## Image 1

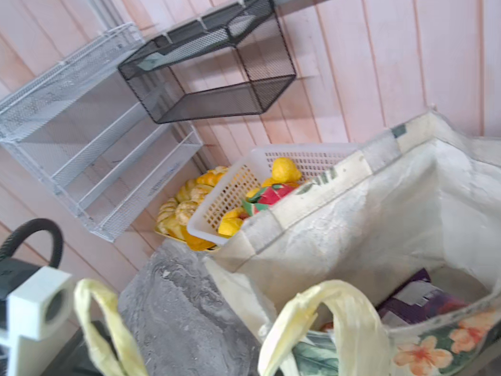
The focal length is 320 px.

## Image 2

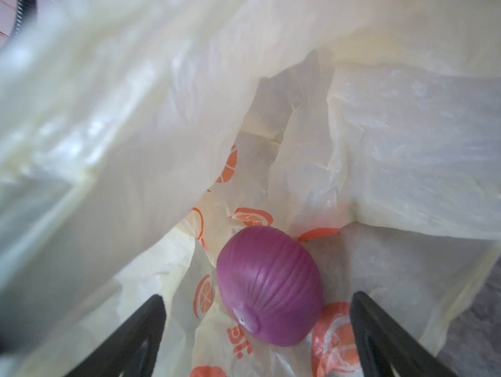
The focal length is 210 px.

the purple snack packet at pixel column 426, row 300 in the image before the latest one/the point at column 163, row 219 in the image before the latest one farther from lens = the point at column 163, row 219 in the image before the latest one
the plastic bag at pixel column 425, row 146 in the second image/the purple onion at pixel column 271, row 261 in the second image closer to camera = the plastic bag
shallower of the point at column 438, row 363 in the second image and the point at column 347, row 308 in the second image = the point at column 438, row 363 in the second image
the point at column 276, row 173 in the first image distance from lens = 67.4 centimetres
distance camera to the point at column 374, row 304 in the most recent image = 8.0 centimetres
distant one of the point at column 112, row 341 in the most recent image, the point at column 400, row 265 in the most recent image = the point at column 400, row 265 in the most recent image
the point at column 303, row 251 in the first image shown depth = 35.6 centimetres
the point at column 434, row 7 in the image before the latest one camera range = 43.1 centimetres
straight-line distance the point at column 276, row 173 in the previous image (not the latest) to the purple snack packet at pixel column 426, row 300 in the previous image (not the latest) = 37.4 centimetres
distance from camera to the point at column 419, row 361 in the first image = 24.7 centimetres
